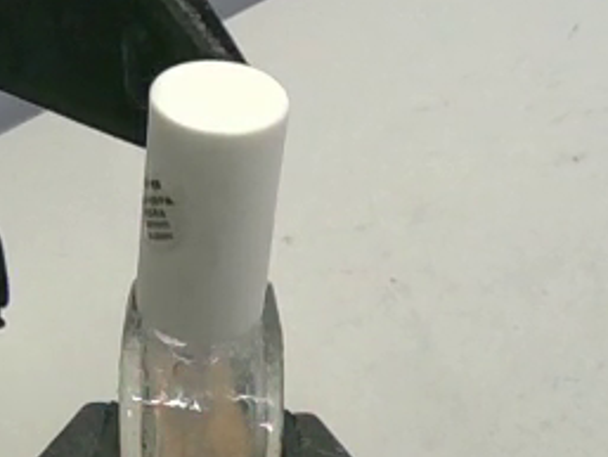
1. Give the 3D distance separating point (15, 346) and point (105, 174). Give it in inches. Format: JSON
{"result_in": 5.9}
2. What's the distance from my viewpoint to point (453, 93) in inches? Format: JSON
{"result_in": 27.7}
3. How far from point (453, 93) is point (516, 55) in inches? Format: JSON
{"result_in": 2.3}
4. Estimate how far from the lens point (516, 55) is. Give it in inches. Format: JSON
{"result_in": 28.6}
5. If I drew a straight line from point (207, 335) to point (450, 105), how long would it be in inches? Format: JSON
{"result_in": 23.4}
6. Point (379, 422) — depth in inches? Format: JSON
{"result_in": 20.5}
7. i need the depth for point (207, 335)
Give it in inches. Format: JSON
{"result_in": 4.7}
